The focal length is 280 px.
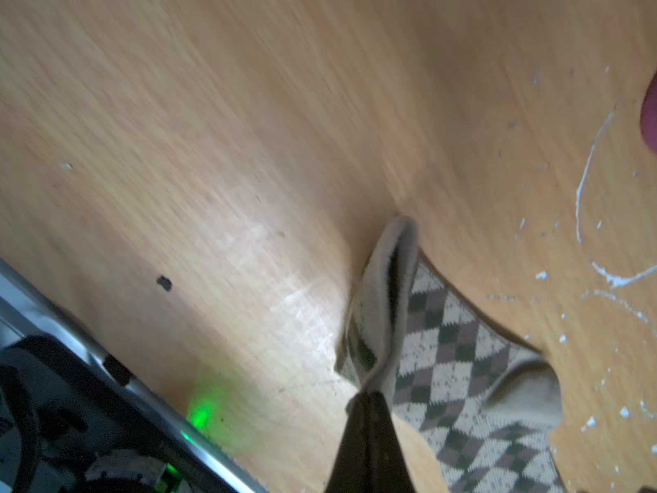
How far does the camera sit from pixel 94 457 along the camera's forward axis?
0.530ft

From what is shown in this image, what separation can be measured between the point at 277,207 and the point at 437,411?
154 mm

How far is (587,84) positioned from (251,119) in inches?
6.52

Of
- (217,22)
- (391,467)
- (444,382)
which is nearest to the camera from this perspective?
(391,467)

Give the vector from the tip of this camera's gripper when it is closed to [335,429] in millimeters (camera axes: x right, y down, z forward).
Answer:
(-6, 60, 84)

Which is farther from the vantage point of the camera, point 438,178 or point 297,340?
point 297,340

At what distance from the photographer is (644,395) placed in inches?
6.74

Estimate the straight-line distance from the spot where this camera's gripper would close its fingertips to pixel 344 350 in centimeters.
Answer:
6.8

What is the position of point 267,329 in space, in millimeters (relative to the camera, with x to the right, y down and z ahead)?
(-33, 44, 160)

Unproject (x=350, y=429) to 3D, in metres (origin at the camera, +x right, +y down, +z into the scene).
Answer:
(0.007, 0.049, 0.078)

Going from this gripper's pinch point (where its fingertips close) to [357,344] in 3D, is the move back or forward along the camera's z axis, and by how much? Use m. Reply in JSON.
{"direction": "forward", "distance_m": 0.063}

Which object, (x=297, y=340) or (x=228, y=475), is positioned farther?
(x=228, y=475)

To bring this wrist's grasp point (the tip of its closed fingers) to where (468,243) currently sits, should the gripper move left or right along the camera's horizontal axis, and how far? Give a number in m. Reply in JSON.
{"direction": "right", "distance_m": 0.067}

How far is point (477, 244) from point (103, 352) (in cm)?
21.2

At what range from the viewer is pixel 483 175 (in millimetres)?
136

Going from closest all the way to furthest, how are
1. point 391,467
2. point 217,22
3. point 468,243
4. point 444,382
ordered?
point 391,467, point 217,22, point 468,243, point 444,382

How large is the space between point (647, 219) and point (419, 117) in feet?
0.48

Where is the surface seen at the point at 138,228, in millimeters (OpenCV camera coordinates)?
(-92, -8, 147)

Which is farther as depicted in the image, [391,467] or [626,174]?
[626,174]

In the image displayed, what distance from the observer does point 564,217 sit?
5.53 inches

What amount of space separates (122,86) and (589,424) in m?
0.34

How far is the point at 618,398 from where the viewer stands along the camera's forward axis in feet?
0.56

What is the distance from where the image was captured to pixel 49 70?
0.13m

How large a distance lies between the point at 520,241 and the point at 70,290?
241 mm

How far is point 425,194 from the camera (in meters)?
0.14

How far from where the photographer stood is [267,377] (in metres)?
0.17

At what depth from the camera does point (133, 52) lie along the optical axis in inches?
5.03
